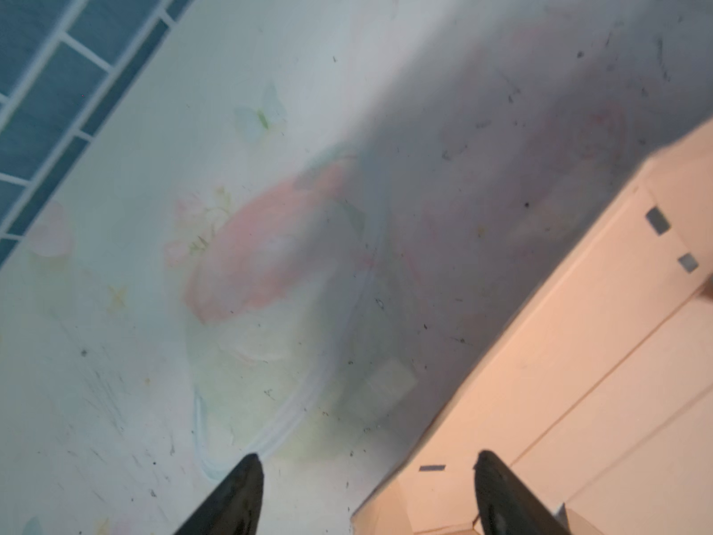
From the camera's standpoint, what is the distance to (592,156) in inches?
7.70

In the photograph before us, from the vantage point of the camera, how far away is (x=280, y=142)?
0.25 m

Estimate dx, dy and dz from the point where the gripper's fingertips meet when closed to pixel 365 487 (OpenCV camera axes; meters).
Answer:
(0.005, 0.096, 0.124)

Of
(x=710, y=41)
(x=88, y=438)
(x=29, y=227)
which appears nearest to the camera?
(x=710, y=41)

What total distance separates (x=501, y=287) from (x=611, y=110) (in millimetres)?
125

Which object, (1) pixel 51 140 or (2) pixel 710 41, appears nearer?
(2) pixel 710 41

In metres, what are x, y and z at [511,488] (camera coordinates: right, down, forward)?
(0.039, 0.051, 0.069)

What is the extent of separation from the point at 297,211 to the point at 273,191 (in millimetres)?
26

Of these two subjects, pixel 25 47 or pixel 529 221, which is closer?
pixel 529 221

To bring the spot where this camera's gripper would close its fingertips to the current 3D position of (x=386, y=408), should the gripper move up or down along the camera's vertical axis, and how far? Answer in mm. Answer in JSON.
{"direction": "down", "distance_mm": 40}

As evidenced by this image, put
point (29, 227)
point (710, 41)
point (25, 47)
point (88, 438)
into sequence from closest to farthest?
point (710, 41) → point (25, 47) → point (88, 438) → point (29, 227)

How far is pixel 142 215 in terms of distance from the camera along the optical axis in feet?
0.91

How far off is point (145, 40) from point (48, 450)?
0.37m

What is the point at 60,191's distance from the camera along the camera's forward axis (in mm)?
302

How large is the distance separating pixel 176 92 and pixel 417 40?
0.21 m

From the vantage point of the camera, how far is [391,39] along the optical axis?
0.767 feet

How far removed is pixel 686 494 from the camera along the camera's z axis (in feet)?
0.55

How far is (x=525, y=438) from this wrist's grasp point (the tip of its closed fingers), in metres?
0.14

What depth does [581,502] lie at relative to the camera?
0.18 m

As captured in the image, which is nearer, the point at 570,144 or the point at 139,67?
the point at 570,144

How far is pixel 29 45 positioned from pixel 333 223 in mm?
248

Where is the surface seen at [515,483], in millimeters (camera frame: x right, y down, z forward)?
(41, 52, 72)

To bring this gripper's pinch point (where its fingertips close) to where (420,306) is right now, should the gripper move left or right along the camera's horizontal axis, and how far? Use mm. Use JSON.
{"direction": "right", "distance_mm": 44}

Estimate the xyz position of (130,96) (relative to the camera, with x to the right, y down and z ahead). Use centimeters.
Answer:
(-20.1, -14.1, 28.8)

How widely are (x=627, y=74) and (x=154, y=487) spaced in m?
0.46

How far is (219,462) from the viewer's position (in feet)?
0.80

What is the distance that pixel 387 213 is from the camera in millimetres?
225
